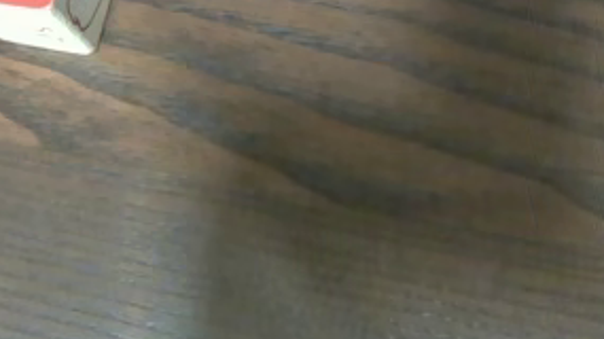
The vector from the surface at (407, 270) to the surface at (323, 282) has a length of 2 centimeters.
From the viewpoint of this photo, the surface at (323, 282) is 17 centimeters away.
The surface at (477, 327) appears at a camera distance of 17 centimeters.
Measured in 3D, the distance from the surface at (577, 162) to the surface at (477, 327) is 5 centimeters.
